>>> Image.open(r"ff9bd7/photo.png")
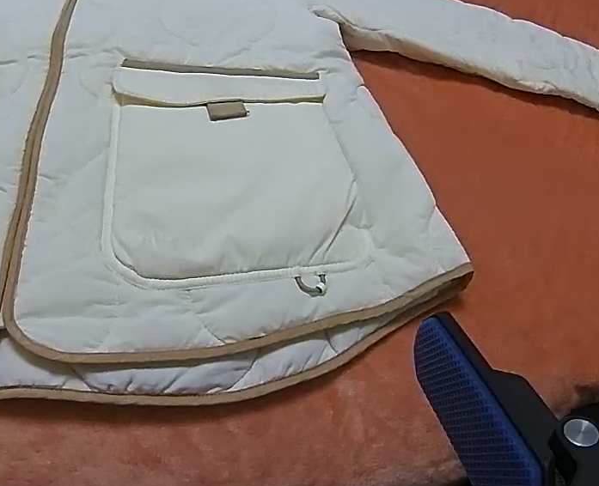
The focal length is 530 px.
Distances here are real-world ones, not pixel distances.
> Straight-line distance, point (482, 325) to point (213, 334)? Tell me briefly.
About 16.4 cm apart.
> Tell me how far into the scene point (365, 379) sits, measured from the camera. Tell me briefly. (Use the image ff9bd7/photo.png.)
Around 28.2 cm.
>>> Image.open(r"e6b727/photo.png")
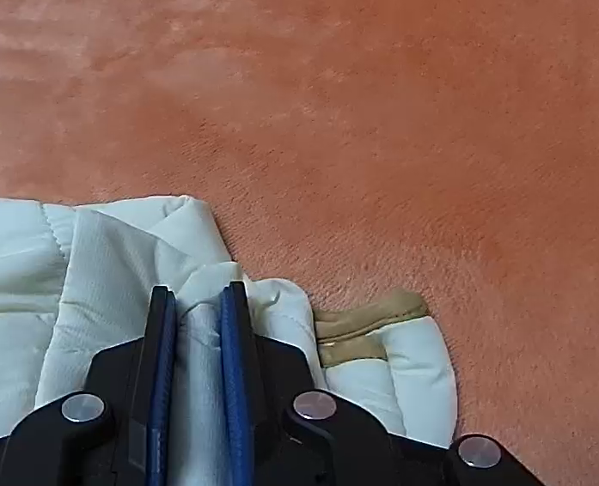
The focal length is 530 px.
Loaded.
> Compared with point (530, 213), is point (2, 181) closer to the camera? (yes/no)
No
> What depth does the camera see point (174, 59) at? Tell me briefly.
Close to 18.9 cm.
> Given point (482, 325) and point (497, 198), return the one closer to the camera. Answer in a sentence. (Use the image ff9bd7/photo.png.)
Point (482, 325) is nearer the lens.
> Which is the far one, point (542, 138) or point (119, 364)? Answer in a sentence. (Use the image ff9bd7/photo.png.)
My answer is point (542, 138).
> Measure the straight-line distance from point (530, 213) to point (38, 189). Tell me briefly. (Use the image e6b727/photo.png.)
About 16.3 cm.
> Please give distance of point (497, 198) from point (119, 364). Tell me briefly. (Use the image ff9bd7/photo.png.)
Looks like 29.3 cm.
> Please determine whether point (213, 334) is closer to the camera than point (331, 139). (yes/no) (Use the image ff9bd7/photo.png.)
Yes
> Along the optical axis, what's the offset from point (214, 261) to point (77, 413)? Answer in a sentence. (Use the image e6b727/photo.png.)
My estimate is -6.2 cm.
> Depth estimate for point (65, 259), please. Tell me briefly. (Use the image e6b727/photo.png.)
Roughly 12.8 cm.
